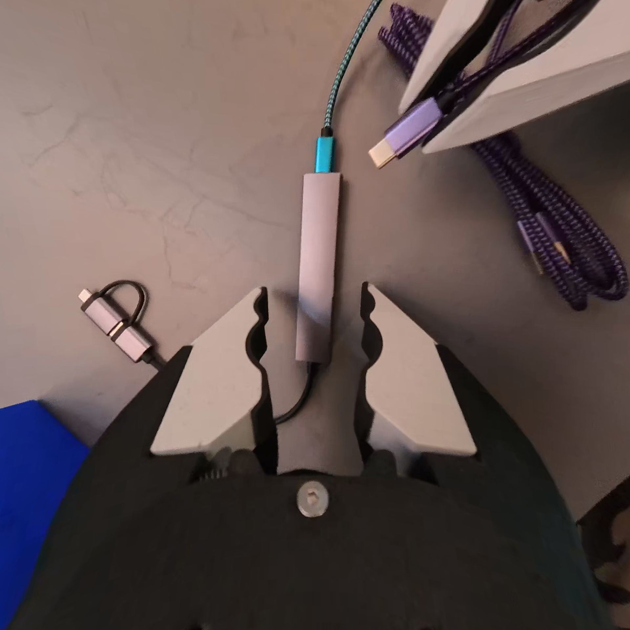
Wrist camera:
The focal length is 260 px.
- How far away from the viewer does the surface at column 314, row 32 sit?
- 5.6 in
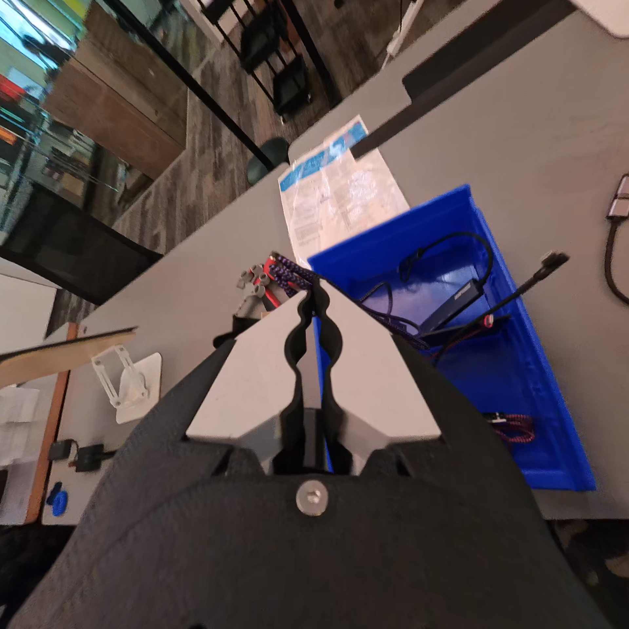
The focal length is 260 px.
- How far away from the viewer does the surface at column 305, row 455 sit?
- 15.9 in
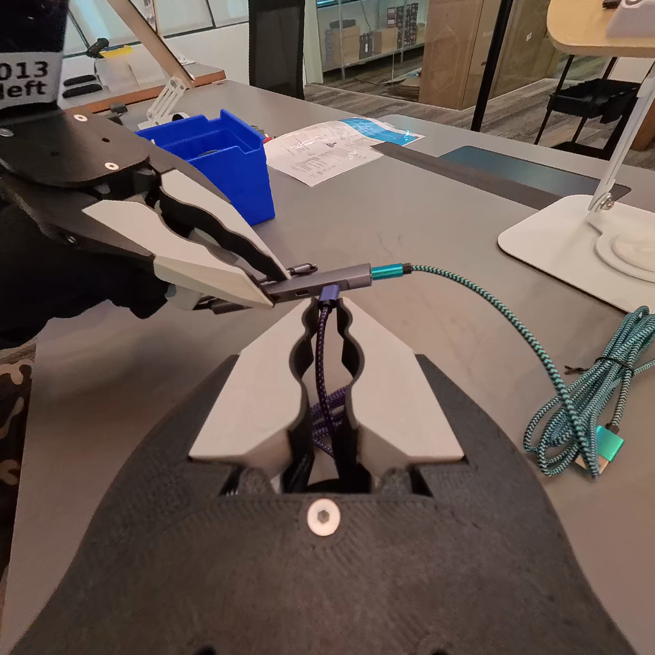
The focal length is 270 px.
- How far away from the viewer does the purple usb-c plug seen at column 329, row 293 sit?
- 5.9 in
